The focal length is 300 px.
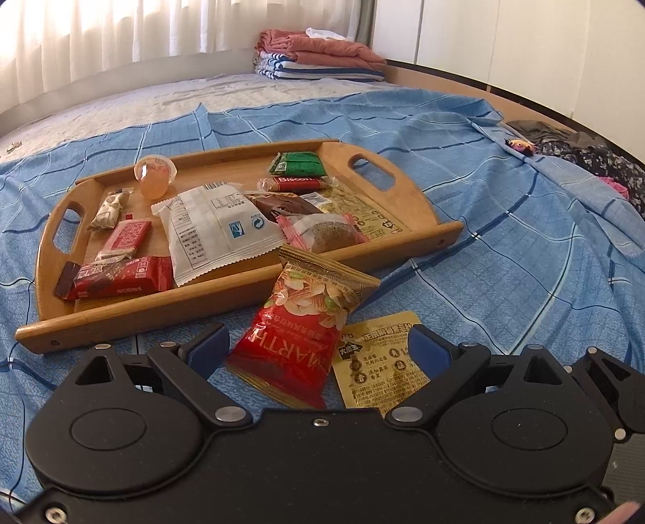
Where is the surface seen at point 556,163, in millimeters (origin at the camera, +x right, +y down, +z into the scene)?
(502, -194, 474)

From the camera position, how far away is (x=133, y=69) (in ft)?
3.391

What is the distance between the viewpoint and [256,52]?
131.3 cm

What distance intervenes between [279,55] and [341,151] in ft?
3.383

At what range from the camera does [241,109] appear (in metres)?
0.649

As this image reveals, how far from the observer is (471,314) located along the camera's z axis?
205 millimetres

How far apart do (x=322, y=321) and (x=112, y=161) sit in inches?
16.87

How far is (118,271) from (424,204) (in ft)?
0.883

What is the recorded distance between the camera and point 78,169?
354 mm

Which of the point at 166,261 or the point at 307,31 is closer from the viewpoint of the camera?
the point at 166,261

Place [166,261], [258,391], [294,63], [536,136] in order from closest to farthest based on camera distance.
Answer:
1. [258,391]
2. [166,261]
3. [536,136]
4. [294,63]

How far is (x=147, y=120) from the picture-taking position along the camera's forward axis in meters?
0.600

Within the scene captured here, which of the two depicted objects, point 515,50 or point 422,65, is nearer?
point 515,50

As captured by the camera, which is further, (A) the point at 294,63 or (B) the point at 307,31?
(B) the point at 307,31

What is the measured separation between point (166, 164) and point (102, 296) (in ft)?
0.552

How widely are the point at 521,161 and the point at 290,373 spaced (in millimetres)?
641

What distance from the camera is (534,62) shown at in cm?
68.9

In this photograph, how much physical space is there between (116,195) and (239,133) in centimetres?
27.9

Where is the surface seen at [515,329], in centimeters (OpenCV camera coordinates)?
(15.1, 5.8, 19.3)

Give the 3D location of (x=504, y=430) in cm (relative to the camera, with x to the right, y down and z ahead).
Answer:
(3.9, 3.8, 4.8)

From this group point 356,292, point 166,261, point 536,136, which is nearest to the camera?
point 356,292

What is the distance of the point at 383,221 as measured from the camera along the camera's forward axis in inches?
10.64

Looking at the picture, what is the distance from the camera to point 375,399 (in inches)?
5.78
